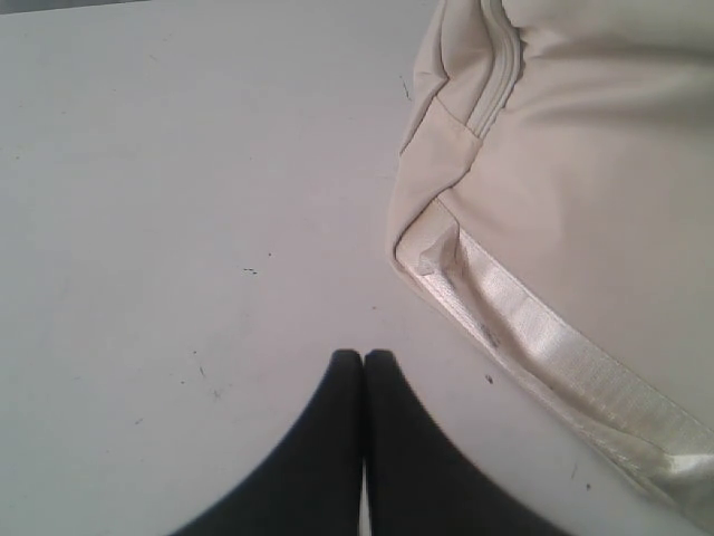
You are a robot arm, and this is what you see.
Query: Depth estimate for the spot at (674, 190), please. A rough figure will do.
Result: About 0.21 metres.
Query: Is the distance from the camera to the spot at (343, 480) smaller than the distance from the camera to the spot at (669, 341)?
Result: yes
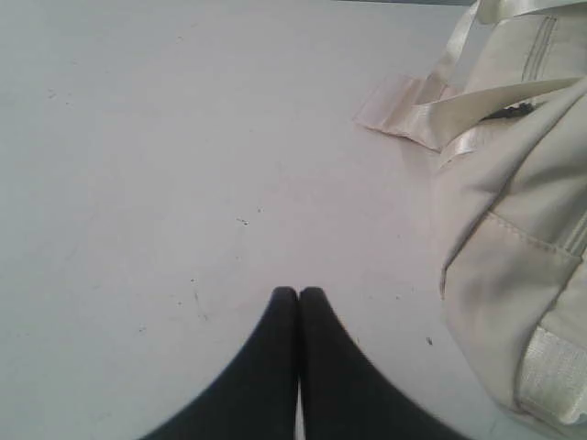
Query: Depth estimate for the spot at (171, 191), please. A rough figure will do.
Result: About 0.34 metres.
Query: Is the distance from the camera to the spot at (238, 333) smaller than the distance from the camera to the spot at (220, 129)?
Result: yes
